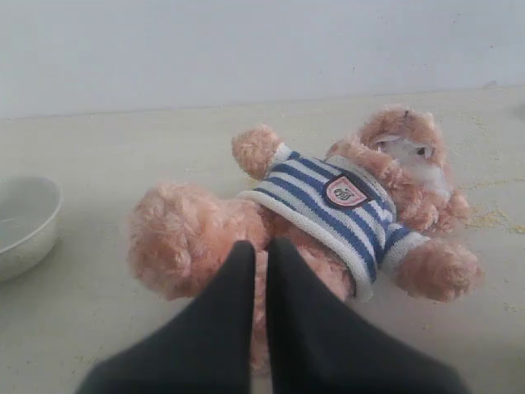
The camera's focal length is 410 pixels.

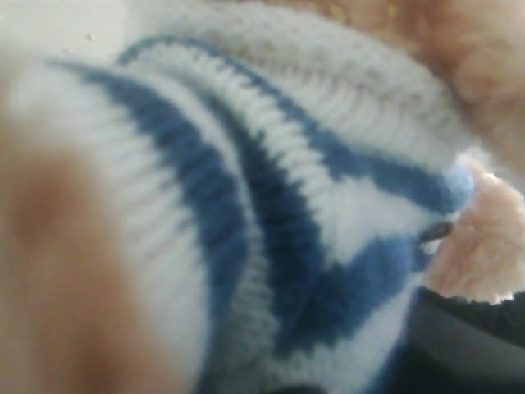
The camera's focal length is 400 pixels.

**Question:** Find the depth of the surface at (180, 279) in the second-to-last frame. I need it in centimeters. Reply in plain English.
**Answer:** Roughly 24.0 centimetres from the viewpoint.

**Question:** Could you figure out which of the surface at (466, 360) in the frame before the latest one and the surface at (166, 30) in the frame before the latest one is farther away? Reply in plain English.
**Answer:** The surface at (166, 30) in the frame before the latest one is farther.

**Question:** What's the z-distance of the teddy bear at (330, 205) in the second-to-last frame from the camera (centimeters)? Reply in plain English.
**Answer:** Roughly 29.7 centimetres.

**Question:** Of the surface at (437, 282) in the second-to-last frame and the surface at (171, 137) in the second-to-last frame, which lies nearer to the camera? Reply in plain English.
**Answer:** Going with the surface at (437, 282) in the second-to-last frame.

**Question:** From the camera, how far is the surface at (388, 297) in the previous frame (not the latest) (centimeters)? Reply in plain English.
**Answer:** 33.5 centimetres from the camera.

